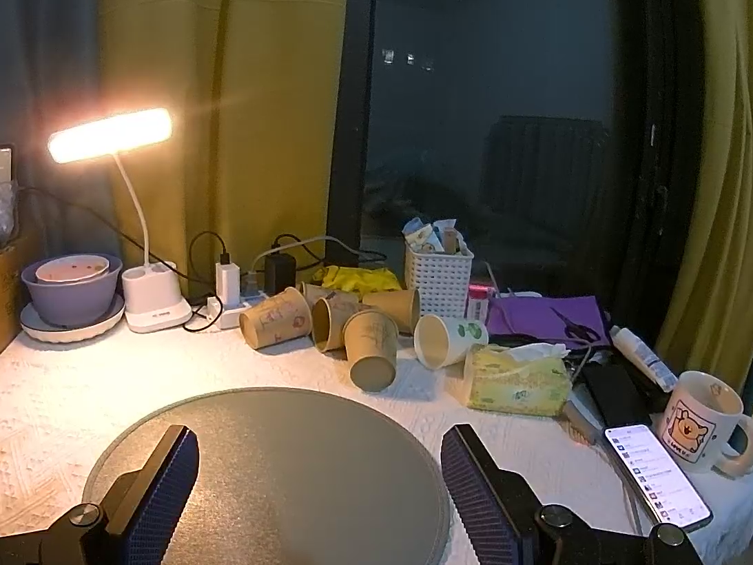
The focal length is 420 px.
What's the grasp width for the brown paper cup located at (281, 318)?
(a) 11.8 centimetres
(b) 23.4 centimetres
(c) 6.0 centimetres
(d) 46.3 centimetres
(c)
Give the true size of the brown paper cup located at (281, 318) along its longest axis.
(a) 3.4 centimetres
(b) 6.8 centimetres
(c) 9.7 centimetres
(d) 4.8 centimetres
(c)
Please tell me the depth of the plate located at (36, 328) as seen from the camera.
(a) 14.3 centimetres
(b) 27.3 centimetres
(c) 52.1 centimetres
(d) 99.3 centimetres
(c)
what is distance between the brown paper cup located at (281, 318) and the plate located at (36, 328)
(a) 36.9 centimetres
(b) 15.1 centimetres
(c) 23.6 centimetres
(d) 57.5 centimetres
(a)
